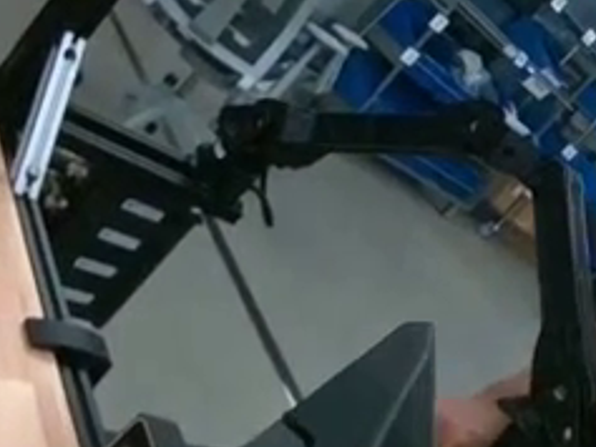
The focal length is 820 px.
true distance the spot at [13, 272] to the spot at [338, 227]:
3.7 meters
camera depth of the spot at [152, 440]:
0.5 meters
distance camera to the spot at [184, 33]:
3.5 meters
